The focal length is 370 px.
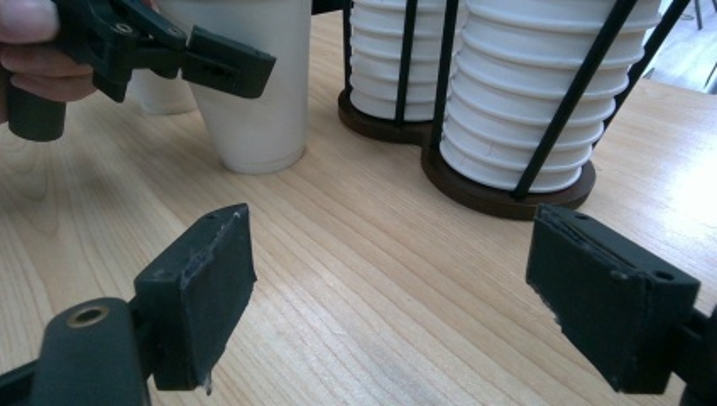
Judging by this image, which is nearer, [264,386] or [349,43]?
[264,386]

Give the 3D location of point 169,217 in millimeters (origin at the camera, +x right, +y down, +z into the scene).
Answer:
(-107, 9, 209)

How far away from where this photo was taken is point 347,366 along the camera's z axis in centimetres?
14.3

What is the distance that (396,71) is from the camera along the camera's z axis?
24.9cm

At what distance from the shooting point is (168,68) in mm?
162

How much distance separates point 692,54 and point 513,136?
2.998 m

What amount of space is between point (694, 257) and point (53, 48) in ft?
1.078

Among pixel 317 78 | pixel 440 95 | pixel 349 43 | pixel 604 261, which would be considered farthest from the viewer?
pixel 317 78

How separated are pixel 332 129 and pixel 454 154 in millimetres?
107

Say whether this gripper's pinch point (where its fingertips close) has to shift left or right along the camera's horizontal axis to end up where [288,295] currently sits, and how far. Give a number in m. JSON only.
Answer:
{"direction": "left", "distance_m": 0.041}

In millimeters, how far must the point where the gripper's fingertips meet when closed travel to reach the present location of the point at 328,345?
67

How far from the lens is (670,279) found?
0.202 ft

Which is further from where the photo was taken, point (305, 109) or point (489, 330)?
point (305, 109)

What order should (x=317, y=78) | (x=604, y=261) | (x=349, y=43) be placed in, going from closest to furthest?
(x=604, y=261)
(x=349, y=43)
(x=317, y=78)

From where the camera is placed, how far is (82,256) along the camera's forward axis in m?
0.186

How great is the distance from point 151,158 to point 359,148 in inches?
5.77

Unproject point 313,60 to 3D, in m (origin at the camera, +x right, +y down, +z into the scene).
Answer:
(-0.049, -0.160, 0.412)

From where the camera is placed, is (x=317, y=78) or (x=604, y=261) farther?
(x=317, y=78)

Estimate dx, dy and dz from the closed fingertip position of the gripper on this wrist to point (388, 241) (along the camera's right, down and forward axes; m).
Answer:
(0.007, 0.014, 0.084)

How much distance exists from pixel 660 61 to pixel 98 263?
9.524ft

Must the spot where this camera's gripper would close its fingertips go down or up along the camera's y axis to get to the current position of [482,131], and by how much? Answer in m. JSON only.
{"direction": "up", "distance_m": 0.045}

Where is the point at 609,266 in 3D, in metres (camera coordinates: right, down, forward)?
(0.047, 0.012, 0.068)

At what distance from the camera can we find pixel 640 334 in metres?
0.063

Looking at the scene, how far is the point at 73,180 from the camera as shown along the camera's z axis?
0.237 m

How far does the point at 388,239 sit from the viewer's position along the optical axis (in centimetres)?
19.7

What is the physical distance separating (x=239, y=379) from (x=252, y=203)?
10.5cm

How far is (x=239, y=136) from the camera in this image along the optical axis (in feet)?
0.728
